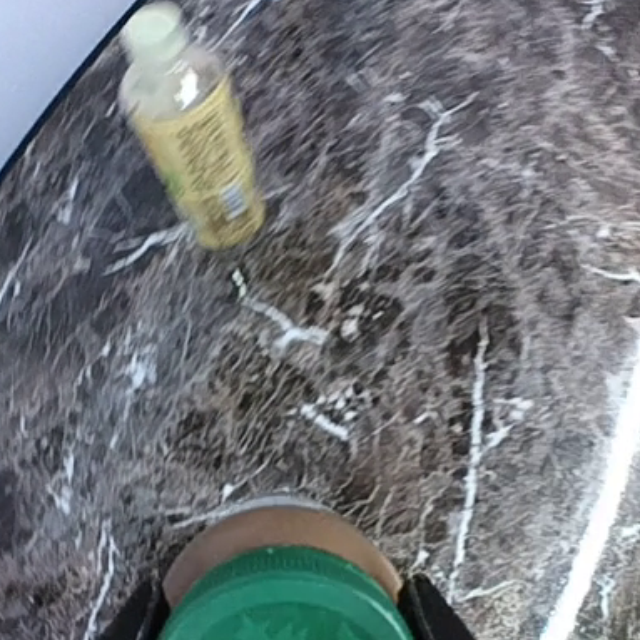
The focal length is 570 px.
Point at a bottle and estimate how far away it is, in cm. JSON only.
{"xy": [176, 94], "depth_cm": 29.4}
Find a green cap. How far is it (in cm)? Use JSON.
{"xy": [283, 624], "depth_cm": 6.7}
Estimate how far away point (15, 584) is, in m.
0.37
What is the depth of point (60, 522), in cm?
38.7
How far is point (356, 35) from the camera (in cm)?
52.7
